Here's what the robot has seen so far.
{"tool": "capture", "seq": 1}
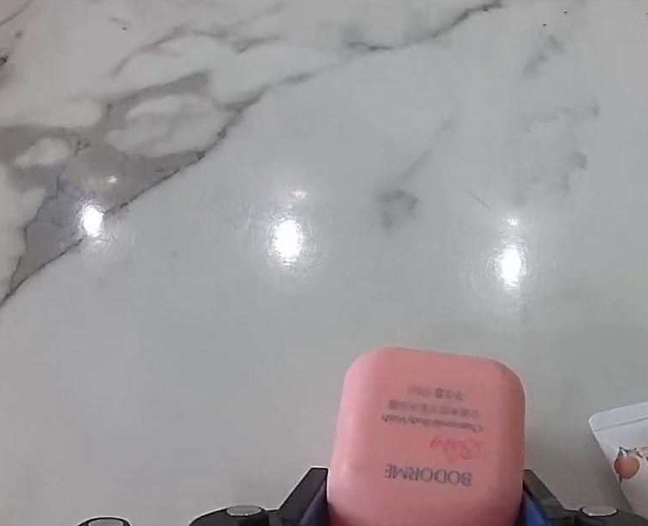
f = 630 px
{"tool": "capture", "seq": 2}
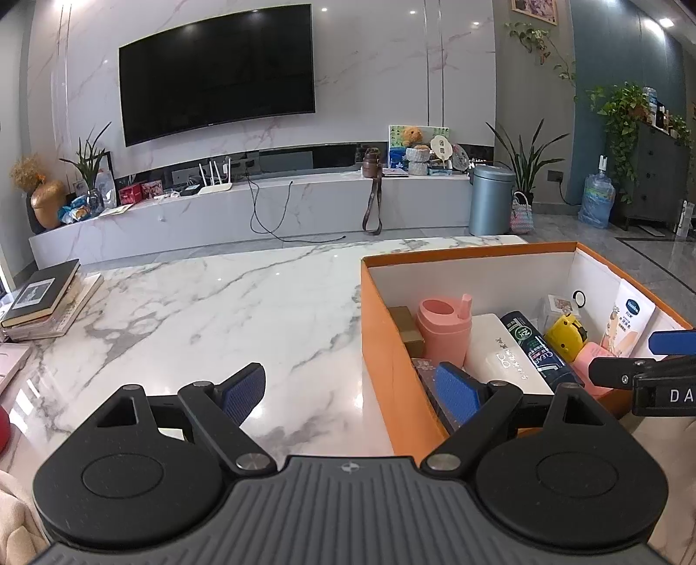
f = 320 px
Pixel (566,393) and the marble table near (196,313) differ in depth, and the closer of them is pixel (566,393).
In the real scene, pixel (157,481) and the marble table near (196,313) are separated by 44.7 cm, point to point.
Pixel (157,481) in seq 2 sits 4.7 cm from the camera.
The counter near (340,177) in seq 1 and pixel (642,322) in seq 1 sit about 12.3 cm from each other.
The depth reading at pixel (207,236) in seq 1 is 22.6 cm.
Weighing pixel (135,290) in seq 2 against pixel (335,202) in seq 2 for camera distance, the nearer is pixel (135,290) in seq 2.
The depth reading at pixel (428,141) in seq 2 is 184.2 cm.
